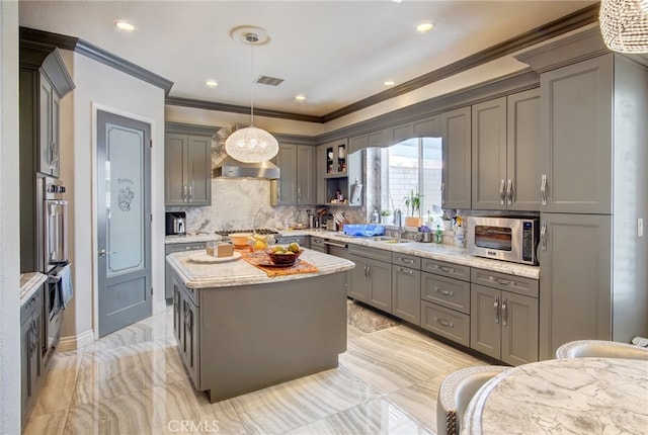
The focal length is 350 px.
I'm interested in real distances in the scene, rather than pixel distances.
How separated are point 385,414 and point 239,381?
1032 mm

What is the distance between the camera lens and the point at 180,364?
3039 millimetres

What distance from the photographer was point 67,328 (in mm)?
3354

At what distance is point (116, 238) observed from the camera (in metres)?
3.82

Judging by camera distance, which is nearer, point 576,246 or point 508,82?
point 576,246

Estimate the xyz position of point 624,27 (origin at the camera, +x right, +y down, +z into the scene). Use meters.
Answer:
(1.14, -0.72, 1.35)

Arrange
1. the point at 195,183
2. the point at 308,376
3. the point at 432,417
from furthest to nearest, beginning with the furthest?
the point at 195,183, the point at 308,376, the point at 432,417

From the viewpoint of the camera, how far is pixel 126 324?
12.9 feet

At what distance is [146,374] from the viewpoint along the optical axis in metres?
2.87

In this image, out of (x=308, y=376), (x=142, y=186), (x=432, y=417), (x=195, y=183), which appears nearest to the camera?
(x=432, y=417)

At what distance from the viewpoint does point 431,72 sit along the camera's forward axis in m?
4.04

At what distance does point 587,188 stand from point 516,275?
809 millimetres

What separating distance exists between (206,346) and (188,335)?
1.01 feet

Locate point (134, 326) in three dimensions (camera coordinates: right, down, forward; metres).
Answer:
(-2.13, 1.22, 3.96)

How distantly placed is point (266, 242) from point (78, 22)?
242cm

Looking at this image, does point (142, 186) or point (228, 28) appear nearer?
point (228, 28)

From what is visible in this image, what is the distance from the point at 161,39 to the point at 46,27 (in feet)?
2.96

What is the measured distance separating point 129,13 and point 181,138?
2243mm

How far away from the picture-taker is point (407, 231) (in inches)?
187

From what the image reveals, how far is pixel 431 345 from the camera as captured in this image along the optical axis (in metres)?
3.46

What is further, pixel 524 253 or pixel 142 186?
pixel 142 186

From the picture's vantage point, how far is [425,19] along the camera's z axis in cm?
288

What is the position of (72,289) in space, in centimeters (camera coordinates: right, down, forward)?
(-220, 63, 309)
